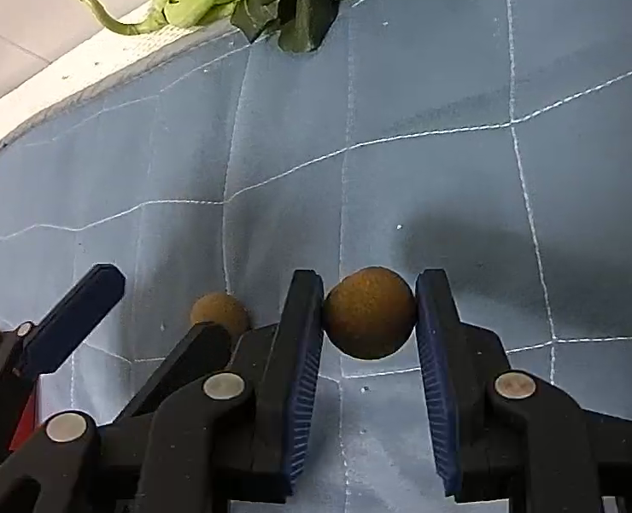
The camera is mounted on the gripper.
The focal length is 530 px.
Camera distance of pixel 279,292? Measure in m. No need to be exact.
approximately 0.19 m
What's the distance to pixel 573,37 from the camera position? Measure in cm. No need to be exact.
approximately 13 cm
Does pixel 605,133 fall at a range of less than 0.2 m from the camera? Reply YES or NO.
YES
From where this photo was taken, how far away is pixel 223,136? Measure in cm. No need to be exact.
approximately 23 cm
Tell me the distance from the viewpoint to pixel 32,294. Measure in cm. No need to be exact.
approximately 33 cm
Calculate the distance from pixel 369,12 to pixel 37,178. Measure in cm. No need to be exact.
approximately 29 cm
